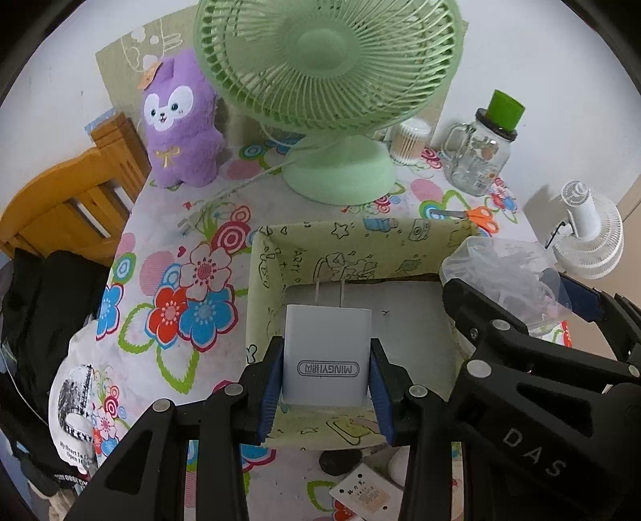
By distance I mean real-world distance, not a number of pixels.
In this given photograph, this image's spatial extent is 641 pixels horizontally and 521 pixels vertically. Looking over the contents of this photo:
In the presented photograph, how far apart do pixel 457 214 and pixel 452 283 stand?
0.927 feet

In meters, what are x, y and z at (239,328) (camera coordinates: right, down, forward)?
(-0.087, 0.051, 0.243)

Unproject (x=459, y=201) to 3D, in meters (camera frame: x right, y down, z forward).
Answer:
(0.221, -0.126, 0.341)

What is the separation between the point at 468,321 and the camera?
85mm

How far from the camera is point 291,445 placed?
0.380 feet

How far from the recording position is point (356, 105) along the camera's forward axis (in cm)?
16.2

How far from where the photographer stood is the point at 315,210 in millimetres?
317

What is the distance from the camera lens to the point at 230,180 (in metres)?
0.341

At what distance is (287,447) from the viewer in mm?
116

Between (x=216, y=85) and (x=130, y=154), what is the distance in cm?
28.6

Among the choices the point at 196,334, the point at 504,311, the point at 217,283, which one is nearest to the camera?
the point at 504,311

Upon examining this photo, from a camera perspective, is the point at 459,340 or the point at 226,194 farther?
the point at 226,194

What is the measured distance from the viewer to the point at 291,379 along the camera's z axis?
0.327ft

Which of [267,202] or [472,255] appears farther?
[267,202]

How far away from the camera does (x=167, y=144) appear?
25.7 centimetres

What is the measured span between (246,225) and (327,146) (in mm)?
154

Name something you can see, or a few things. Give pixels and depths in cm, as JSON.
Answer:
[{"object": "fabric bin", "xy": [360, 249], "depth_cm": 20.2}]

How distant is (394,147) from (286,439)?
42.2 centimetres
